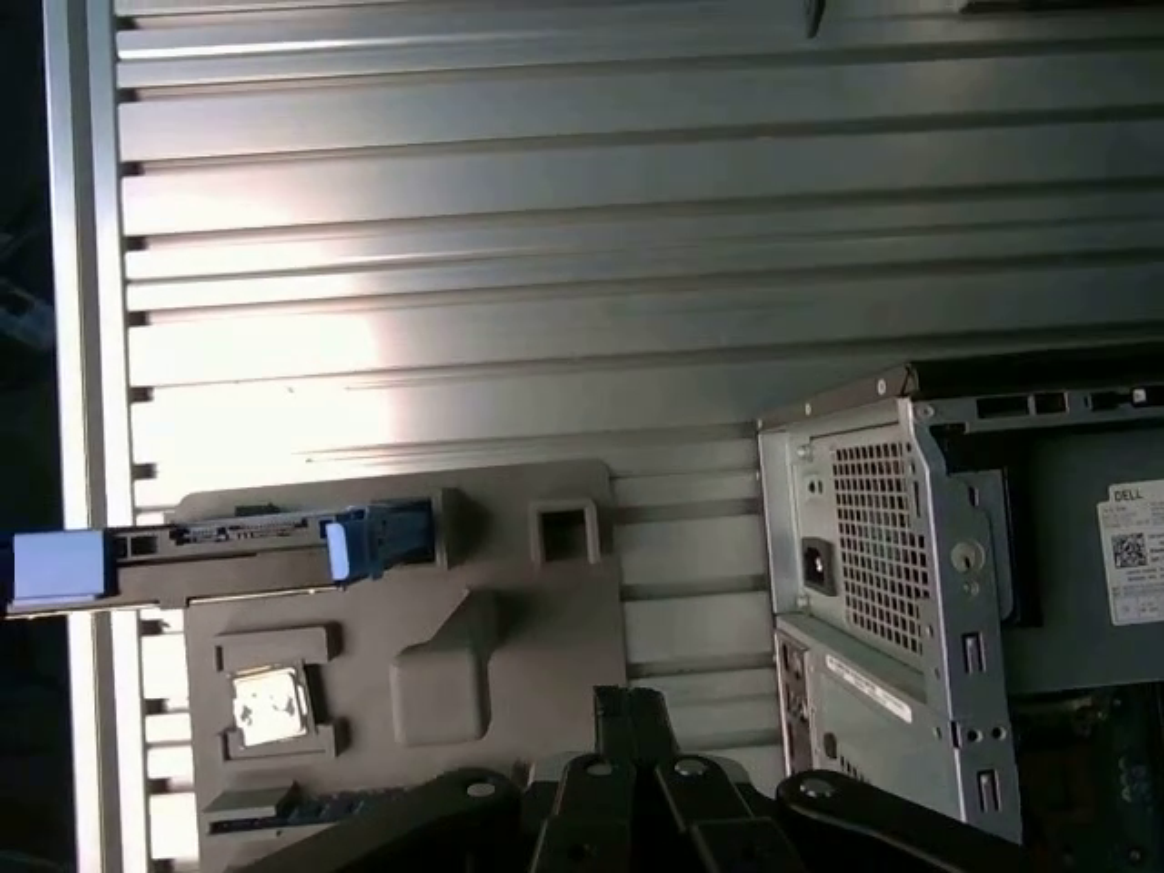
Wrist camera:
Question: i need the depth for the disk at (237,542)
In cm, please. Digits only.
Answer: 21.4

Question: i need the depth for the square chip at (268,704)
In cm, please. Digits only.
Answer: 34.3

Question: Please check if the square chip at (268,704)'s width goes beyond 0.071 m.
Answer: Nope.

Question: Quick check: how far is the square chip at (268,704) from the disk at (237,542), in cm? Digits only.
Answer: 16.7

